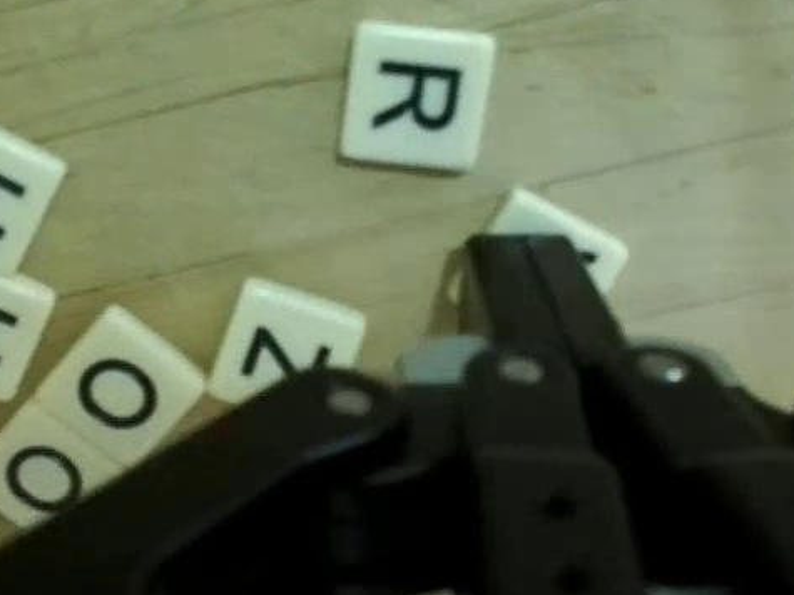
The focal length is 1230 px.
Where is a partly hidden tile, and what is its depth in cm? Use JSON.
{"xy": [554, 221], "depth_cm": 17.2}
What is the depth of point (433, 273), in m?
0.176
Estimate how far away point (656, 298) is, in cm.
17.6
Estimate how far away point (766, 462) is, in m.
0.103
